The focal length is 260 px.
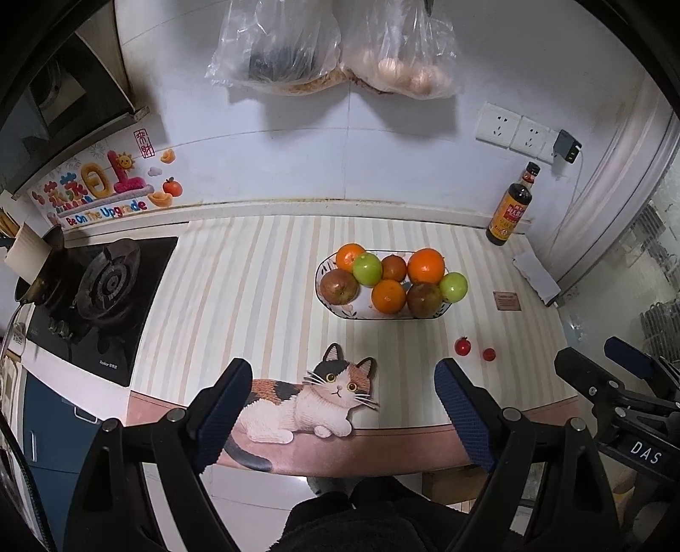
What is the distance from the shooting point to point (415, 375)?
16.74 inches

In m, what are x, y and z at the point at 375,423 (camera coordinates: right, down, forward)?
(0.054, 0.219, 0.382)

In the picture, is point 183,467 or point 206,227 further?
point 206,227

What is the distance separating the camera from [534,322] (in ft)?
1.583

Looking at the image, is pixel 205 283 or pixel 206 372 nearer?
pixel 206 372

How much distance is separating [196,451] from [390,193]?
60.4 cm

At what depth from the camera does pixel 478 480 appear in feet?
2.325

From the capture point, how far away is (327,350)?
0.448m

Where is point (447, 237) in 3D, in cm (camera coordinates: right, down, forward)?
(26.1, -12.7, 60.3)

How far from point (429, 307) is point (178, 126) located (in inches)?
24.20

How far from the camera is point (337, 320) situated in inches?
18.88

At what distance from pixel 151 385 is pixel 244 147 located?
1.699 feet

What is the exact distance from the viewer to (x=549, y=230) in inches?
21.85

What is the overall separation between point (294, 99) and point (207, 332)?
469mm

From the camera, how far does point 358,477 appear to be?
13.17 inches

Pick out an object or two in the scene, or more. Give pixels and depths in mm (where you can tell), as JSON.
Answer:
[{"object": "smaller", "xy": [489, 353], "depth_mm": 428}, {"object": "white oval plate", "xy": [336, 308], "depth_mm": 467}, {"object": "cat-shaped mat", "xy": [306, 404], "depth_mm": 396}, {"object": "gas stove", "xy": [106, 289]}, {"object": "larger", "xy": [462, 346], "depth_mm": 431}]

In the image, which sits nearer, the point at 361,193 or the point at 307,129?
the point at 307,129

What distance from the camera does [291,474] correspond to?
334 mm
